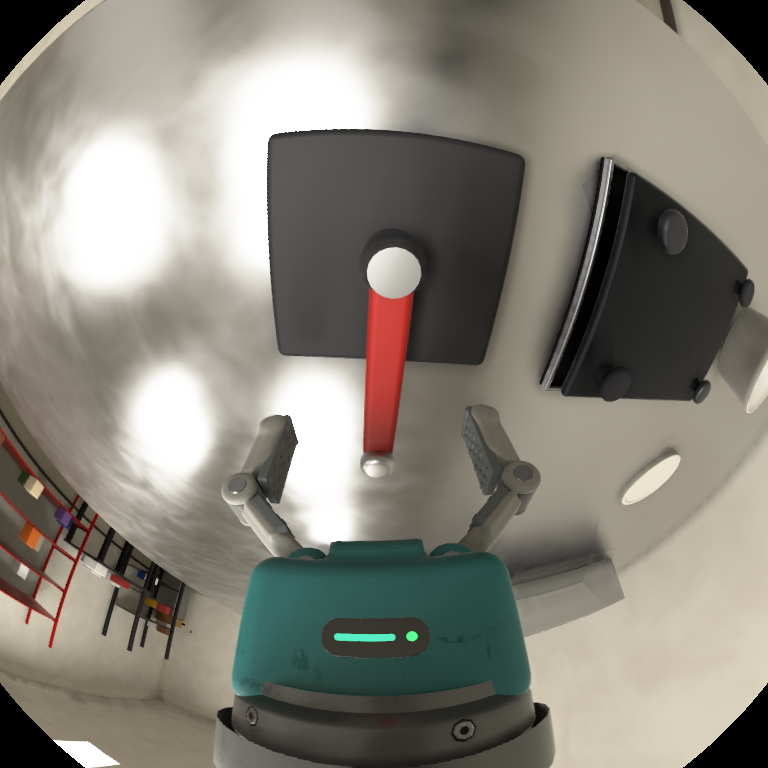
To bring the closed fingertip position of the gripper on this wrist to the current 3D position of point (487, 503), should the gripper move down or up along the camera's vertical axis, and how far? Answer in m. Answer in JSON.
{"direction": "down", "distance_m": 0.018}

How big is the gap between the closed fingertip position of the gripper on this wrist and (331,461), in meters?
0.105

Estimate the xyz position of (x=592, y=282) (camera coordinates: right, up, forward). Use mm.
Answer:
(113, 55, 124)

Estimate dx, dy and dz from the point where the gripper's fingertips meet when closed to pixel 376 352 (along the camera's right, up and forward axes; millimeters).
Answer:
(0, 27, -20)

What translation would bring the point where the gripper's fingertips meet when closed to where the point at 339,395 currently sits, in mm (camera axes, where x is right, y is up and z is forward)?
(-24, 10, 53)

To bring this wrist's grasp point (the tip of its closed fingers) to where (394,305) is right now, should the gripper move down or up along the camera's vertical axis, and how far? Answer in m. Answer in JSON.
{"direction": "up", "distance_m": 0.041}

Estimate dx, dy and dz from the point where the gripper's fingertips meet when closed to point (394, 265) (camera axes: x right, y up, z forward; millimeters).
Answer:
(5, 51, -38)

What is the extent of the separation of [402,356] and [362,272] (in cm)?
3.2

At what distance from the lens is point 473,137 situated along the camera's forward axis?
0.090m

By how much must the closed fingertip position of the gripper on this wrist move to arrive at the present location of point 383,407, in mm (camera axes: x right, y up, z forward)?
(2, 7, -5)

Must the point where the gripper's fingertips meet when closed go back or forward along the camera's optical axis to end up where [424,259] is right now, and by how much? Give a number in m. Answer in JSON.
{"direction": "back", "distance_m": 0.035}

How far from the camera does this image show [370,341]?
0.320 feet

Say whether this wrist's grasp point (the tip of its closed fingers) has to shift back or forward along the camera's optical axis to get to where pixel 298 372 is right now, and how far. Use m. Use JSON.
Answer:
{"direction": "forward", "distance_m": 0.042}

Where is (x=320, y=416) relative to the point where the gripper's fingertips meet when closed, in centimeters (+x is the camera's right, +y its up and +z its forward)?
(-3.8, -0.4, 6.3)

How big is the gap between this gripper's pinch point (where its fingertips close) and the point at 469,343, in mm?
55

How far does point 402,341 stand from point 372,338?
1.0cm

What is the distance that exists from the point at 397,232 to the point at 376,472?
10.0 cm

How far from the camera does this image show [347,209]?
3.72 inches

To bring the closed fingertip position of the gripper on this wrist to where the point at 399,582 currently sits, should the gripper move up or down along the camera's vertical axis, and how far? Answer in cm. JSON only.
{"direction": "down", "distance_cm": 2.2}

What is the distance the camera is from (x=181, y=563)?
0.453 metres
